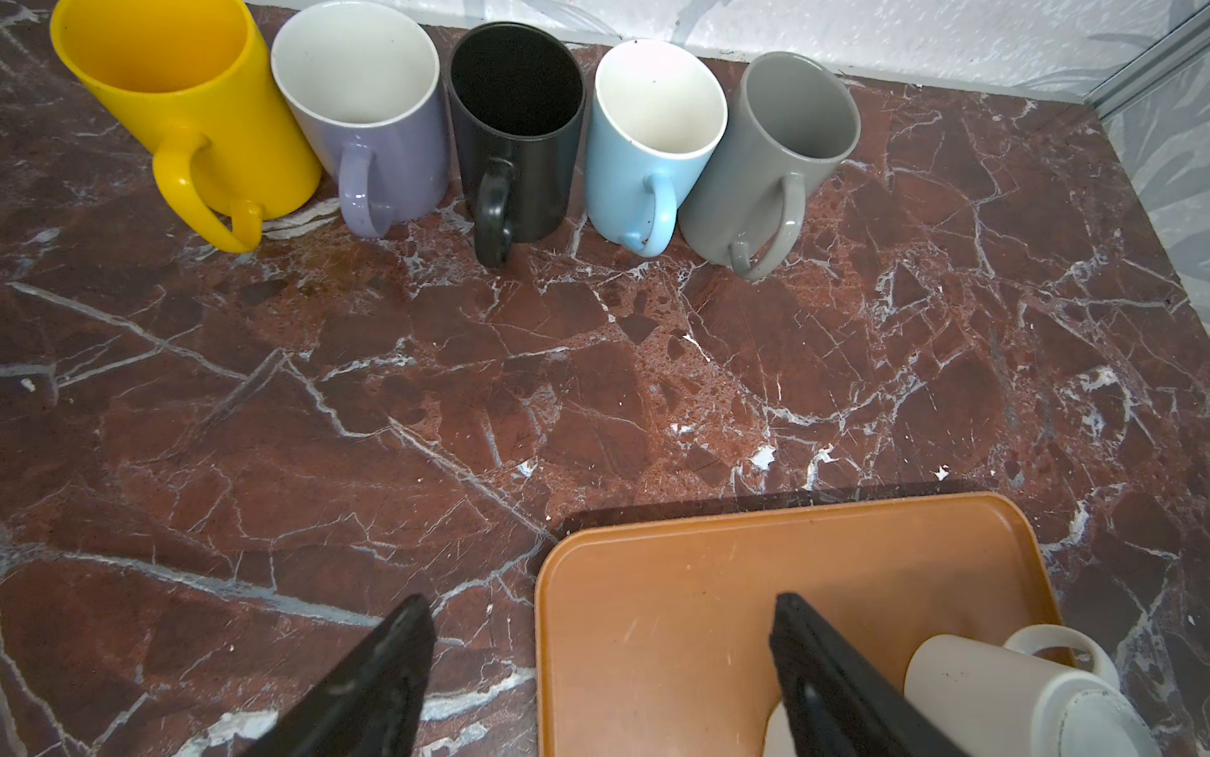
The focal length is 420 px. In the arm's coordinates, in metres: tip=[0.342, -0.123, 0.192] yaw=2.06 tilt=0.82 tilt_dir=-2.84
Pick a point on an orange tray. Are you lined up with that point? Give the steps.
Orange tray: at (657, 679)
Where the gripper would land if lowered vertically: (541, 570)
Error right in the picture ≈ 0.072 m
Error up in the picture ≈ -0.060 m
Picture right, in the arm's axes = (cos(yaw), sin(yaw)) = (cos(2.06), sin(2.06)) = (-0.470, 0.883)
Picture up, in the arm's axes = (-sin(yaw), cos(yaw)) = (-0.883, -0.470)
Move = error right * picture right + error up * picture up = 0.072 * (-0.470, 0.883) + (-0.060) * (-0.883, -0.470) = (0.019, 0.092) m
Target = tip + move = (0.342, -0.123) + (0.019, 0.092) = (0.361, -0.031) m
Length of the move = sqrt(0.019^2 + 0.092^2) = 0.094 m
Lined up (within 0.02 m)? 0.094 >= 0.02, so no
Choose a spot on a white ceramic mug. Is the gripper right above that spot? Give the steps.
White ceramic mug: at (1010, 703)
Where the gripper would land if lowered vertically: (541, 570)
Error right in the picture ≈ 0.251 m
Error up in the picture ≈ -0.065 m
Picture right, in the arm's axes = (cos(yaw), sin(yaw)) = (cos(2.06), sin(2.06)) = (-0.470, 0.883)
Picture up, in the arm's axes = (-sin(yaw), cos(yaw)) = (-0.883, -0.470)
Move = error right * picture right + error up * picture up = 0.251 * (-0.470, 0.883) + (-0.065) * (-0.883, -0.470) = (-0.061, 0.252) m
Target = tip + move = (0.342, -0.123) + (-0.061, 0.252) = (0.281, 0.129) m
Length of the move = sqrt((-0.061)^2 + 0.252^2) = 0.259 m
Lined up (within 0.02 m)? 0.259 >= 0.02, so no
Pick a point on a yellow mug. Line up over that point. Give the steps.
Yellow mug: at (170, 61)
Where the gripper would land if lowered vertically: (541, 570)
Error right in the picture ≈ -0.223 m
Error up in the picture ≈ 0.256 m
Picture right, in the arm's axes = (cos(yaw), sin(yaw)) = (cos(2.06), sin(2.06)) = (-0.470, 0.883)
Picture up, in the arm's axes = (-sin(yaw), cos(yaw)) = (-0.883, -0.470)
Move = error right * picture right + error up * picture up = -0.223 * (-0.470, 0.883) + 0.256 * (-0.883, -0.470) = (-0.121, -0.317) m
Target = tip + move = (0.342, -0.123) + (-0.121, -0.317) = (0.221, -0.440) m
Length of the move = sqrt((-0.121)^2 + (-0.317)^2) = 0.339 m
Already lined up (within 0.02 m)? 0.339 >= 0.02, so no
